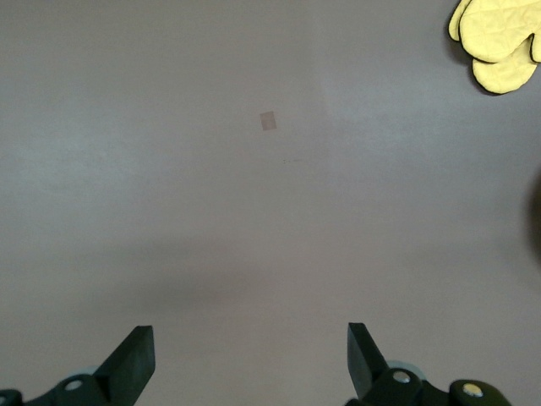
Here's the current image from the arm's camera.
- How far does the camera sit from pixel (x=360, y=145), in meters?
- 0.561 m
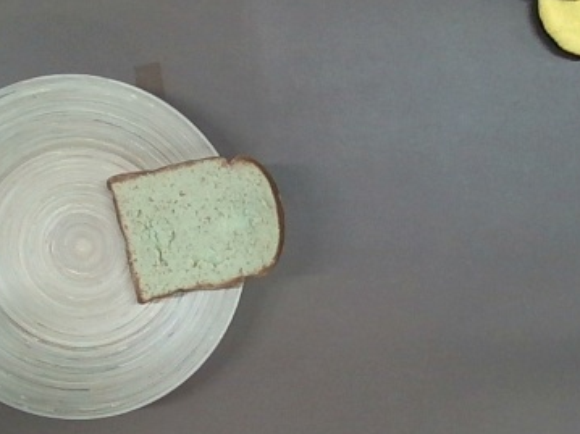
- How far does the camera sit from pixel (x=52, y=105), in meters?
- 0.519 m
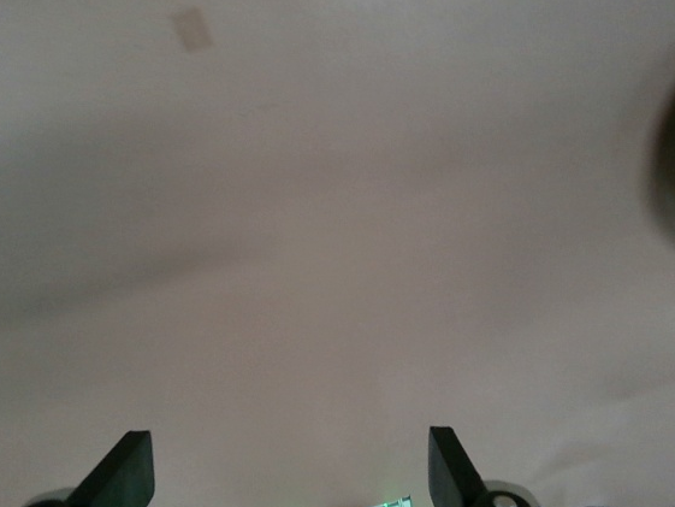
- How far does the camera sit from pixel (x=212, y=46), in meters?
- 0.381 m
